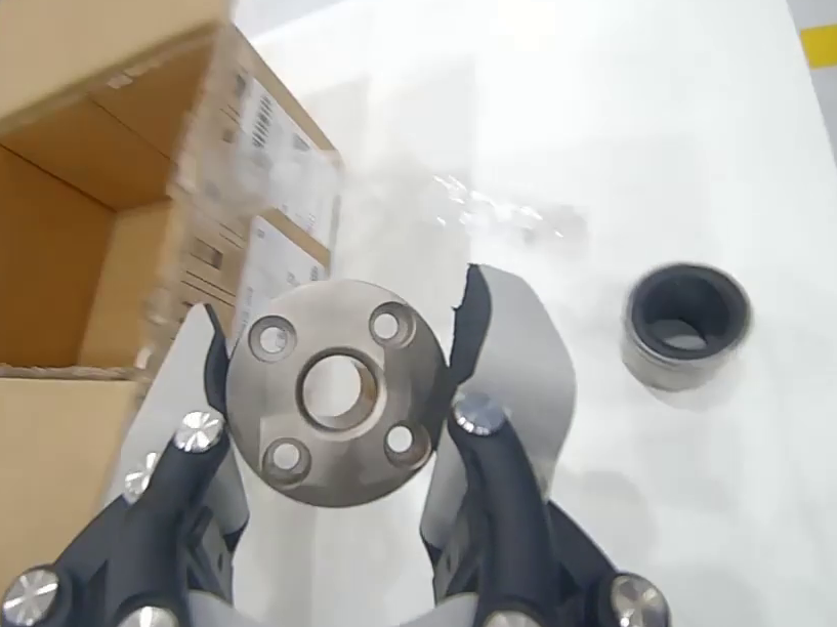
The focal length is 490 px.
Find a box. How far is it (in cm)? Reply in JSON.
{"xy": [141, 173], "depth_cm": 48.3}
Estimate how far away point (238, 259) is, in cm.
30.8
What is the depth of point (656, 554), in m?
0.254
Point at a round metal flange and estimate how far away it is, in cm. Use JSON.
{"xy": [337, 384], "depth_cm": 37.9}
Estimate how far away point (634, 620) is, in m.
0.065
